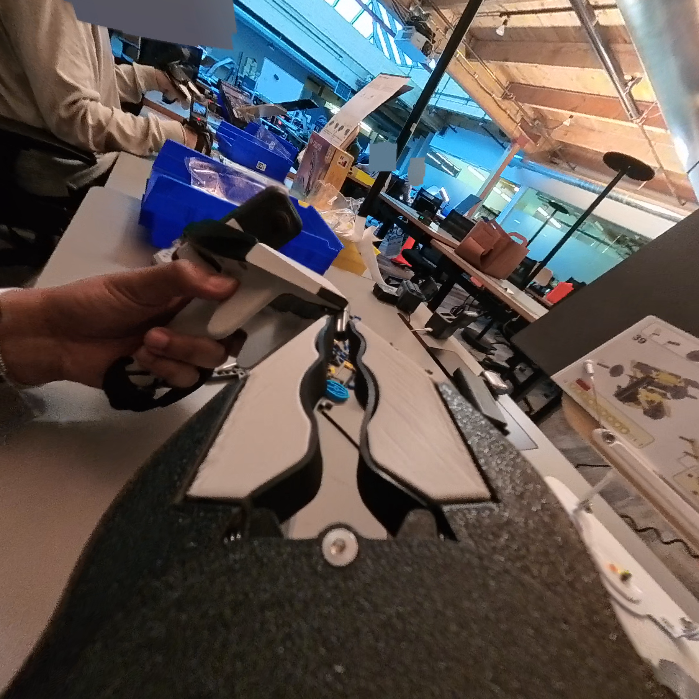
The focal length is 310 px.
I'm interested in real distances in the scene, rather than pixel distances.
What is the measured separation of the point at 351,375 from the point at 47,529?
1.054 feet

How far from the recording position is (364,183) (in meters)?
3.949

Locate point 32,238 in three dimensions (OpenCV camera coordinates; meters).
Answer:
(-1.001, -0.352, 0.968)

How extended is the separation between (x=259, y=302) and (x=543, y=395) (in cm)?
373.7

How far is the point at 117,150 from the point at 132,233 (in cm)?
58.2

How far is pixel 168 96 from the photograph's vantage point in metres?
1.056

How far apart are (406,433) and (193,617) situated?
0.174 ft

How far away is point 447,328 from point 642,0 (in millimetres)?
3030

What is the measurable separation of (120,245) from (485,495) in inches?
19.76

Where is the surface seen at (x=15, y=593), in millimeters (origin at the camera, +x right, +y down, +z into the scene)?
(-164, 120, 149)

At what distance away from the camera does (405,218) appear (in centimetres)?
279.8

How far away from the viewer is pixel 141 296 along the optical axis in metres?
0.180

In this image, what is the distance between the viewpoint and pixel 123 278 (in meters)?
0.179

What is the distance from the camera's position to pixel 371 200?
1.591 meters

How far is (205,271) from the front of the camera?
18.0 cm

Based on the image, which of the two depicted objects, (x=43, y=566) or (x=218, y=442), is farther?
(x=43, y=566)

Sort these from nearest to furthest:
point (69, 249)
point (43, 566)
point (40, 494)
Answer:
point (43, 566) → point (40, 494) → point (69, 249)

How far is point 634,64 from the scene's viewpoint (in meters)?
3.734

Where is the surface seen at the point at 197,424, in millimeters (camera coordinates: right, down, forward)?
(-39, 19, 80)

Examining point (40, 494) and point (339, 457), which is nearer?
point (40, 494)

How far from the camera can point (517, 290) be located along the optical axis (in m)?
2.310

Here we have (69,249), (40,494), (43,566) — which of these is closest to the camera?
(43,566)

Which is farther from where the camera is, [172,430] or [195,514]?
[172,430]
